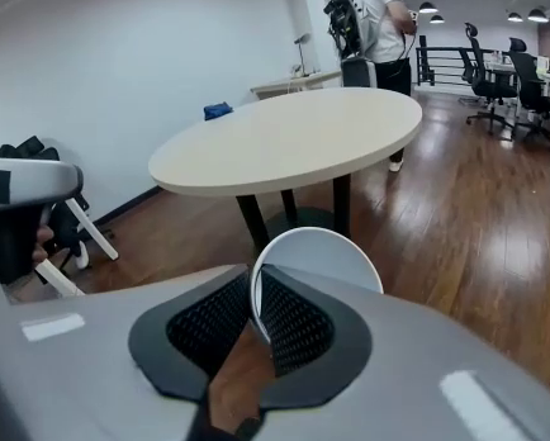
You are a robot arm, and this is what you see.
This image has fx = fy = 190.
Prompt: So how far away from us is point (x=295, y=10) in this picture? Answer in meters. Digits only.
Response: 1.672

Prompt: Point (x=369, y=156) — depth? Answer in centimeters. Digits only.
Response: 29.0

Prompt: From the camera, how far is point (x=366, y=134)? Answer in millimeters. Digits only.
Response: 326

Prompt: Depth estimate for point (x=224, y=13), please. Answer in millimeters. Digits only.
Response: 1265

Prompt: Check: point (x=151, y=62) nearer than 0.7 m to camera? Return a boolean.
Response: False

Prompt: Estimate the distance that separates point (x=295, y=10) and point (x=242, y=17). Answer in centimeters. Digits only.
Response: 95.1

